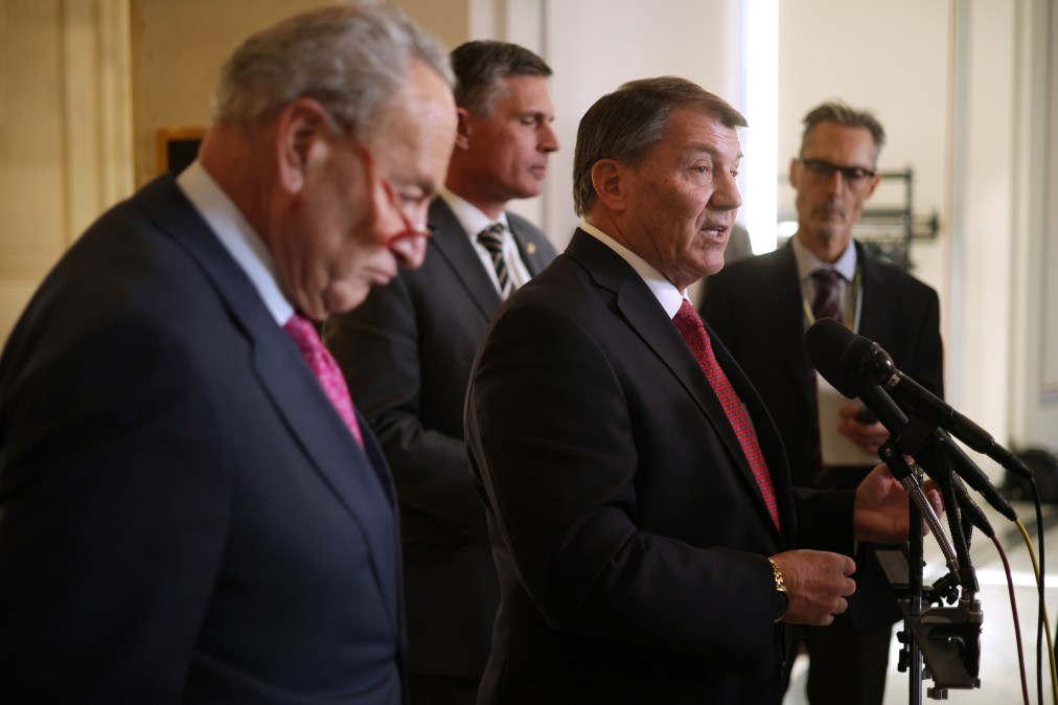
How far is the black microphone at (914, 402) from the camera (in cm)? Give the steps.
Edge pixels: (805, 345), (1016, 515)
Physical span across the view ≈ 37.0 cm
Span in pixels = √((1016 − 805)² + (515 − 345)²) = 271 px
Focal length ≈ 1070 px
Distance from the camera = focal length × physical span ÷ span in pixels = 1070 × 37.0 ÷ 271 = 146.1 cm
